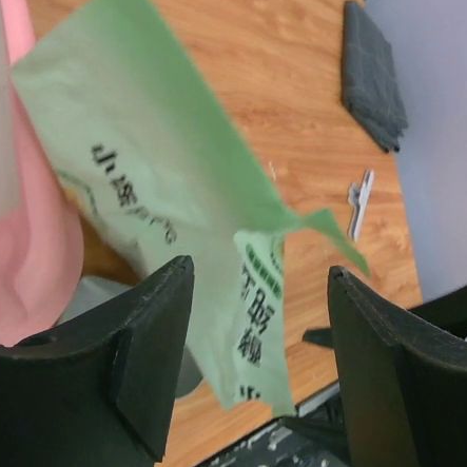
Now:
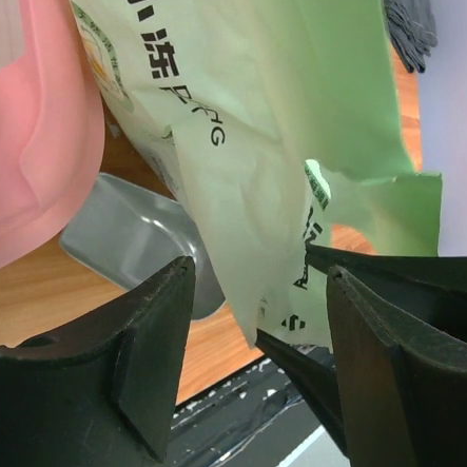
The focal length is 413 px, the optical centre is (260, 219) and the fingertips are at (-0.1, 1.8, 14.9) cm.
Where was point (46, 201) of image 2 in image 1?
[34, 310]
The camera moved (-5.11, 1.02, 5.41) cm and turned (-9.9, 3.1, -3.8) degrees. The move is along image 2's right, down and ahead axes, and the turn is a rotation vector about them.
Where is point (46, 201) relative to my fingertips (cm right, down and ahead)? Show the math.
Same point in image 1: (34, 310)
Lens distortion: small
Corrected for the turn = (34, 310) rotated by (9.9, -3.1, 3.8) degrees = (6, 223)
Parallax in x = 6 − 46 = -40 px
Pixels from centre = 6 − 260 = -254 px
Depth = (focal length × move right − pixels from centre × move ahead) ÷ parallax = (413 × (-5.11) − (-254) × 5.41) ÷ (-40) = (-2110.43 − (-1374.14)) ÷ (-40) = -736.29 ÷ (-40) = 18.4 cm
Right of the camera = (x − centre x) × depth ÷ focal length = (46 − 260) × 18.4 ÷ 413 = -9.5 cm
Down from the camera = (y − centre y) × depth ÷ focal length = (201 − 219) × 18.4 ÷ 413 = -0.8 cm
Offset = (right, down, depth) − fingertips = (-9.5, -0.8, 18.4) − (-0.1, 1.8, 14.9) = (-9.4, -2.6, 3.5) cm
If I closed now, would that point be between the fingertips? no
